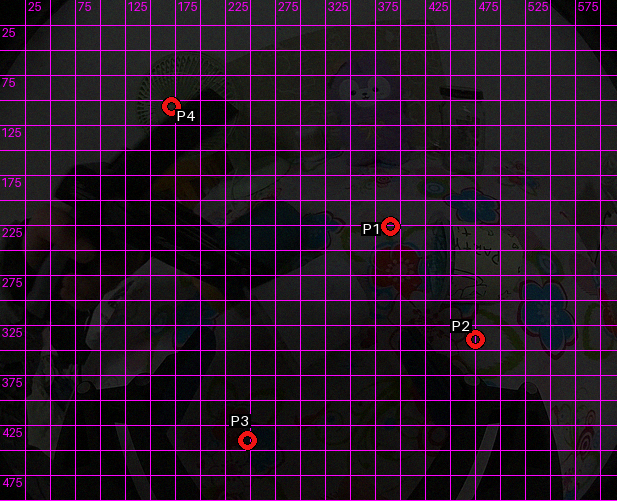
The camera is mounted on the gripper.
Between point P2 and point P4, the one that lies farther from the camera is point P4.
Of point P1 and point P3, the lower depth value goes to point P3.
